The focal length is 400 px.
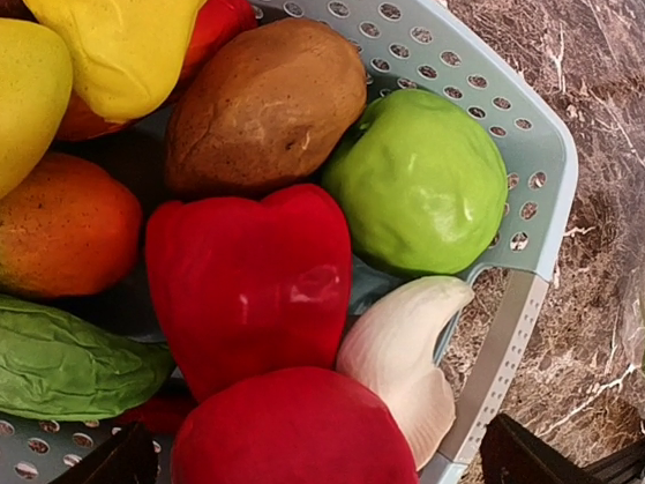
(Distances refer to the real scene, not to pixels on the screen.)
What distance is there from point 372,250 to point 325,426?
0.072 meters

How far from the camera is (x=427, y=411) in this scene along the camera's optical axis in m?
0.136

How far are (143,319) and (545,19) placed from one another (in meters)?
0.355

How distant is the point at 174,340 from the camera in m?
0.117

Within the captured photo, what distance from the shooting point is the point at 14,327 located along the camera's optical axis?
9.7 centimetres

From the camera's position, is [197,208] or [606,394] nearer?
[197,208]

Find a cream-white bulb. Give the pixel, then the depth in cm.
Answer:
(402,357), 13.5 cm

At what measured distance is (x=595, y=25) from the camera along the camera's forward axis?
0.288m

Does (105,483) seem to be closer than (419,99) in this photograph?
Yes

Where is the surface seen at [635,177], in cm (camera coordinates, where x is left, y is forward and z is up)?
(-32.0, 31.3, 6.4)

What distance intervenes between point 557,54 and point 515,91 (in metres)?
0.197

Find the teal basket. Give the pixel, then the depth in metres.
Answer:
(529, 131), 0.150 metres

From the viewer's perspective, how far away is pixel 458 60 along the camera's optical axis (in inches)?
5.28

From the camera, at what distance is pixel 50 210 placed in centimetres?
10.0

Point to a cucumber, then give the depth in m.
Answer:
(44, 357), 0.099 m

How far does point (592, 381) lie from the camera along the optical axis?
0.300 m

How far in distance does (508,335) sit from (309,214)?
0.088 metres

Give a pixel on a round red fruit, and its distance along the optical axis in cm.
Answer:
(293, 442), 9.1 cm

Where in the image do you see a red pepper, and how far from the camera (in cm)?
[246,280], 11.1 cm

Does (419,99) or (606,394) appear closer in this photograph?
(419,99)

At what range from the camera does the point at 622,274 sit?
1.009ft

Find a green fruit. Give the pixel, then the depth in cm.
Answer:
(418, 181), 13.1 cm

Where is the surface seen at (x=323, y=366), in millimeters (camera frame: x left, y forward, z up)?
(-1, 131, -43)
